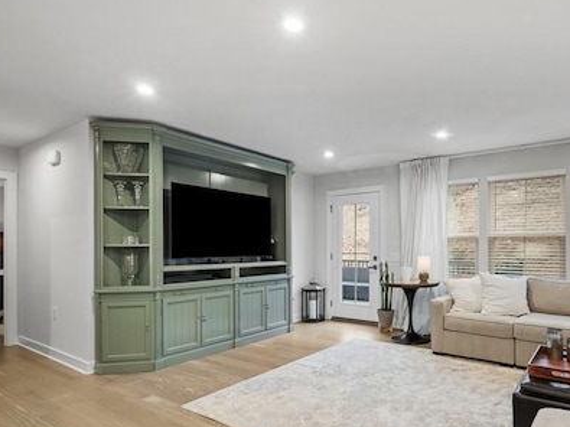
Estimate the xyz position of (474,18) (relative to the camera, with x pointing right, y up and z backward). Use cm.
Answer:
(105, 107, -198)

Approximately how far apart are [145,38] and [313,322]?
4627 mm

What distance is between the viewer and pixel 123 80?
3.16 metres

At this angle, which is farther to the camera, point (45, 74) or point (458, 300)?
point (458, 300)

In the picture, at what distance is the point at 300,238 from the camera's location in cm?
630

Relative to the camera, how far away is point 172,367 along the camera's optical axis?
157 inches

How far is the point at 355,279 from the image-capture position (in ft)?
19.4

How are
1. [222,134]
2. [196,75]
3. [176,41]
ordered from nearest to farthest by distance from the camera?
1. [176,41]
2. [196,75]
3. [222,134]

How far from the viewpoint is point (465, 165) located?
479 centimetres

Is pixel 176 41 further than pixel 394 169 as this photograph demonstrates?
No

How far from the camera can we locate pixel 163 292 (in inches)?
162

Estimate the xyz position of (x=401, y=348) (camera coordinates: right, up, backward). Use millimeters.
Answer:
(1422, -1624, -4179)

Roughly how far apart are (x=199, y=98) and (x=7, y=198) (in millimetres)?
3348

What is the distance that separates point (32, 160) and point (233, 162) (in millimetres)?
2275

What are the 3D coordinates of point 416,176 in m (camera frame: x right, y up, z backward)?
(1.91, 0.52, -5.12)

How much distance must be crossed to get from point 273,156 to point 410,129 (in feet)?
6.85

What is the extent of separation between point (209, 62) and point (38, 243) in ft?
11.1

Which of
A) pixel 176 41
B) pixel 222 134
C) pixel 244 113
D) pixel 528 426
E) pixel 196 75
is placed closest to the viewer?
pixel 528 426

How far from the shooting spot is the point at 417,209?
5059 millimetres

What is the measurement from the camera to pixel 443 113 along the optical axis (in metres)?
3.39

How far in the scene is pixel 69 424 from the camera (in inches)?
110

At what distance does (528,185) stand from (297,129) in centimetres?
295

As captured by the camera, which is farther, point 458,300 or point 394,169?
point 394,169
